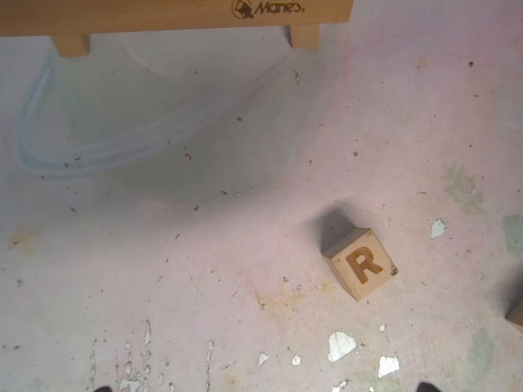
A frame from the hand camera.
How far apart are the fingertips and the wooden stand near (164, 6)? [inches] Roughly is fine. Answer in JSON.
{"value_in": 7}
